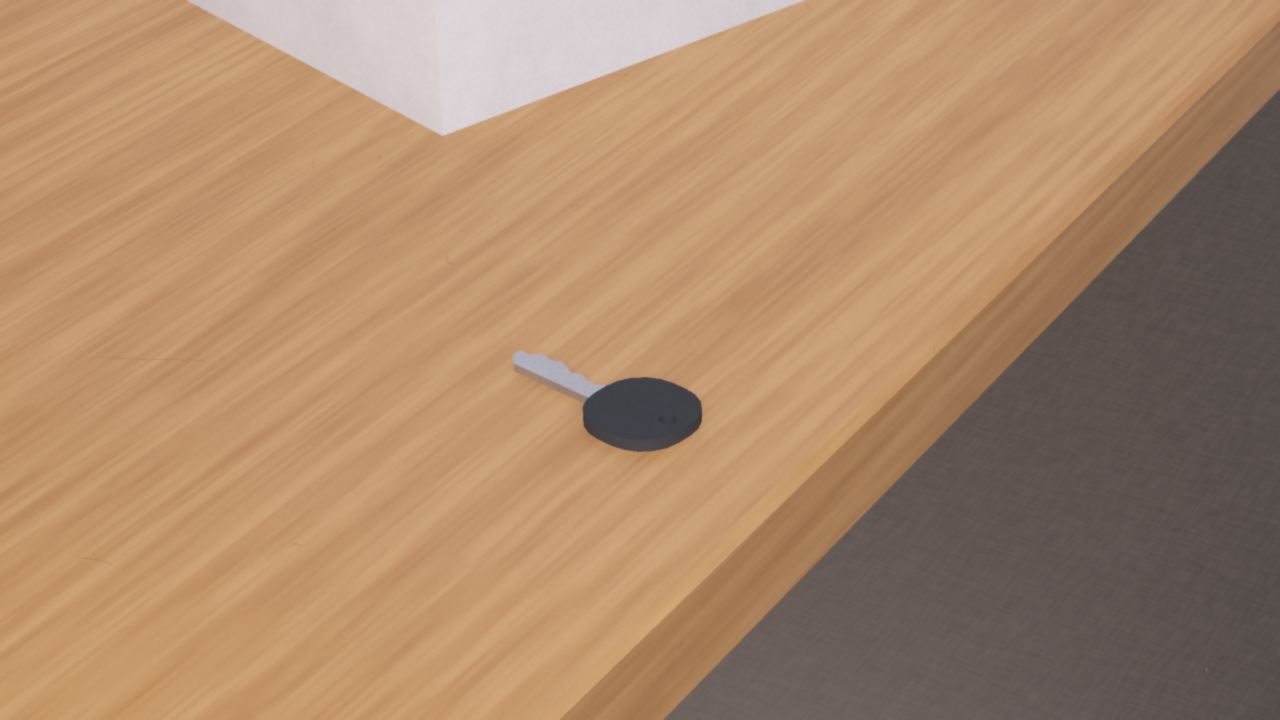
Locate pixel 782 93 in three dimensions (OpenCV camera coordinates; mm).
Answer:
(41, -77, 757)

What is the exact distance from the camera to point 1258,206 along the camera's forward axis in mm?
2230

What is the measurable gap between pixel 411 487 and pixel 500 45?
19.4 centimetres

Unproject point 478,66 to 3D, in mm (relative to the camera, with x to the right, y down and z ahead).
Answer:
(-45, -82, 735)

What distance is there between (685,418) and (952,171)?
0.150 metres

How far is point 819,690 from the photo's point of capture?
65.75 inches

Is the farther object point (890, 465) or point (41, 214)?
point (41, 214)

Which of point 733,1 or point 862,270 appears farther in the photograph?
point 733,1

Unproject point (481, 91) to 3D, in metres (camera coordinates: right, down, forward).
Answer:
(-0.045, -0.076, 0.740)

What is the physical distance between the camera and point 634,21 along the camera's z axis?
2.524 ft

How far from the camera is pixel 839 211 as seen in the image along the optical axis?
0.693 metres

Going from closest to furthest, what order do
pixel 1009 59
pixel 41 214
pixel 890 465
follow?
pixel 890 465
pixel 41 214
pixel 1009 59

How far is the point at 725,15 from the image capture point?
794 millimetres

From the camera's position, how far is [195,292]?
2.168ft

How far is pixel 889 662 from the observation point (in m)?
1.694

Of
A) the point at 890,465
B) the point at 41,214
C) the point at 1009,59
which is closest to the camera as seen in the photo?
the point at 890,465

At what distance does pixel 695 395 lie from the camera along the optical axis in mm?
608

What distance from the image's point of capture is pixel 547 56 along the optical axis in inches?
29.59

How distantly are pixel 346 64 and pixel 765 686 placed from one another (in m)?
0.972

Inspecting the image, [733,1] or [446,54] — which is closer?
[446,54]

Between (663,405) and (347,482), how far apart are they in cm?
7.5

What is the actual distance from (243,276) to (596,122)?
125mm

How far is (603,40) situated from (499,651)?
27.9cm
